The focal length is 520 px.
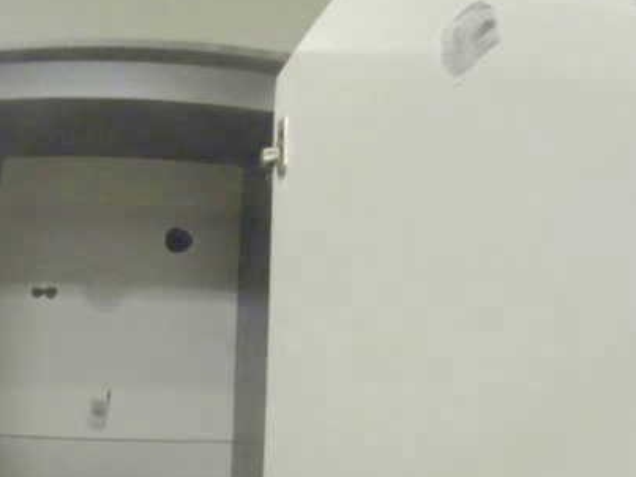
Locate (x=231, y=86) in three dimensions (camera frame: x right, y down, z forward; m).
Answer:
(-0.077, -0.174, 0.481)

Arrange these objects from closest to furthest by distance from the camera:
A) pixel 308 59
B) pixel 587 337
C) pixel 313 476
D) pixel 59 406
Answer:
1. pixel 587 337
2. pixel 313 476
3. pixel 308 59
4. pixel 59 406

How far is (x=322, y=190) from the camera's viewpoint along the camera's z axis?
34.9 centimetres

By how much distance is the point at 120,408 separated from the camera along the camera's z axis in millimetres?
602

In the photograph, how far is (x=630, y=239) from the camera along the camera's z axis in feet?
0.412

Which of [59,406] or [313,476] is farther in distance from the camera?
[59,406]

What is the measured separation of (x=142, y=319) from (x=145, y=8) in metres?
0.455

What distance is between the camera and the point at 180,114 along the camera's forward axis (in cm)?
49.9

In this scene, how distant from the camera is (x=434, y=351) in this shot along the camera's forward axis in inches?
7.97

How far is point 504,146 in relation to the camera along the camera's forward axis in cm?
18.5

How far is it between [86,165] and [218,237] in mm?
234

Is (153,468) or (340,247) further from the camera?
(153,468)

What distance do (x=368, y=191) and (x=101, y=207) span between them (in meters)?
0.522

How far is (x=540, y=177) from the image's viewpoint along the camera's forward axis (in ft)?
0.540

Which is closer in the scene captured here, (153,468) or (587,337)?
(587,337)

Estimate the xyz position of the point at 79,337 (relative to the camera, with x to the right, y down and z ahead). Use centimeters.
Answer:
(-31.4, 13.5, 62.1)

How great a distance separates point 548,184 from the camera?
161mm

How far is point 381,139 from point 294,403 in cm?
20.6

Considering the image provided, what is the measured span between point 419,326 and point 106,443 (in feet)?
1.780

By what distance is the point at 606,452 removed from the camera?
0.112 m

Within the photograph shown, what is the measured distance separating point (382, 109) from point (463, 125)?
0.265 ft

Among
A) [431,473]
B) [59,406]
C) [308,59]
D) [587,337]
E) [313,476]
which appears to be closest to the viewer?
[587,337]

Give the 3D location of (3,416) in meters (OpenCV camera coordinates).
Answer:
(-0.411, 0.239, 0.546)
